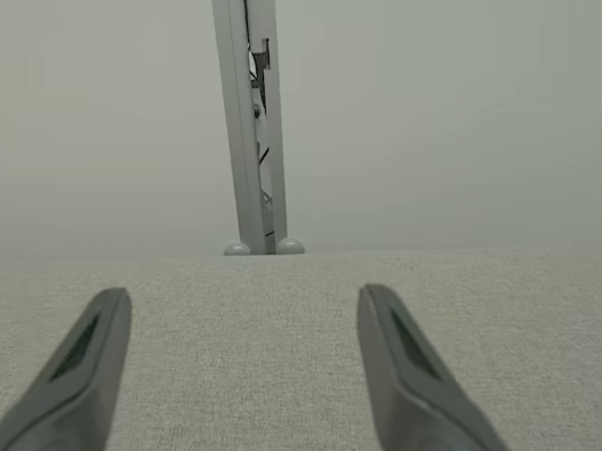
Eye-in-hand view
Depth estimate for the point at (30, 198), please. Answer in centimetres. It's about 74.7 cm away.
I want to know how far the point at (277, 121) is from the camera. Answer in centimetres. Around 71.3 cm.
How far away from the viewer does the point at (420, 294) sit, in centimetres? Roughly 40.3 cm.
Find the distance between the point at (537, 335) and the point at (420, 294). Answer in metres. Roughly 0.080 m.
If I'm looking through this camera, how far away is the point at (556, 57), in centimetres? It's 67.9 cm away.
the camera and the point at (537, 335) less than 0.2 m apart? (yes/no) No.
